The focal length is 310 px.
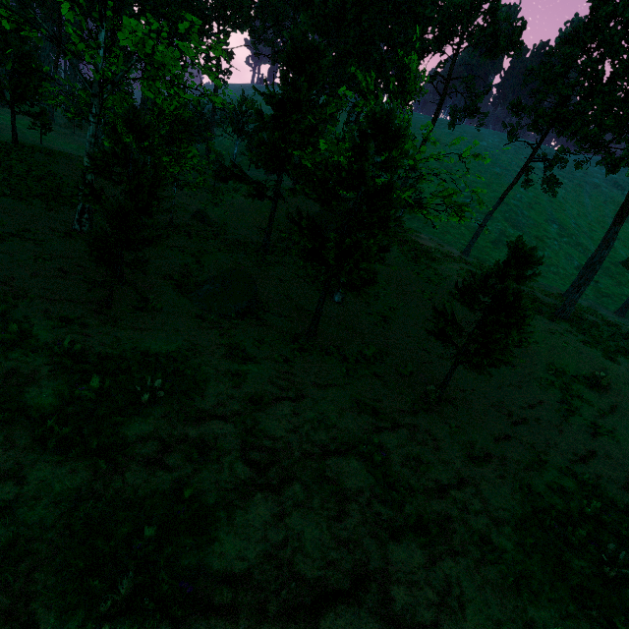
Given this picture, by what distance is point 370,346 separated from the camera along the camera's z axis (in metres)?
14.3

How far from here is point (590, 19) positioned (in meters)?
25.4

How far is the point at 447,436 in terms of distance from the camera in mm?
9828

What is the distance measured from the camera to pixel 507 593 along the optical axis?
580 cm

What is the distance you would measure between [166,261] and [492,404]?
16.2 metres

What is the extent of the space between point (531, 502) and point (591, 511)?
1559 mm

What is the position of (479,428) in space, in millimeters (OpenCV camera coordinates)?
(5758, 3970, 11000)

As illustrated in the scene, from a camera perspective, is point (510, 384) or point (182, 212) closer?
point (510, 384)

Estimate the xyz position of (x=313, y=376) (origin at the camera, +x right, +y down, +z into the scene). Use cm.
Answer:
(-5, 210, 1058)

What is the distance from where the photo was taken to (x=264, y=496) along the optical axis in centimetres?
607

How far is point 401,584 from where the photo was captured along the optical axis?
535cm

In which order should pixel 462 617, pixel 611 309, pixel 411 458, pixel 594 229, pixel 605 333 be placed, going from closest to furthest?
pixel 462 617 < pixel 411 458 < pixel 605 333 < pixel 611 309 < pixel 594 229

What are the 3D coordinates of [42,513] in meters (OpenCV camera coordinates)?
(-4.09, 2.99, 4.73)

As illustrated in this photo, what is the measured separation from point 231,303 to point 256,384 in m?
4.89

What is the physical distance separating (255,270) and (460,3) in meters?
28.6

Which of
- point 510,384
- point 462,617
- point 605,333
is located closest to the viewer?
point 462,617

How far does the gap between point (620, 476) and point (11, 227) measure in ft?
81.1

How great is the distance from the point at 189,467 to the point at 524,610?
6622 mm

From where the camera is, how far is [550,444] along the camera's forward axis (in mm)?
11266

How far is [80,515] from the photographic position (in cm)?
486

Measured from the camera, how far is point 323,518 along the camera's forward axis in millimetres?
6020

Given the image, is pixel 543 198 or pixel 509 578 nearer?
pixel 509 578
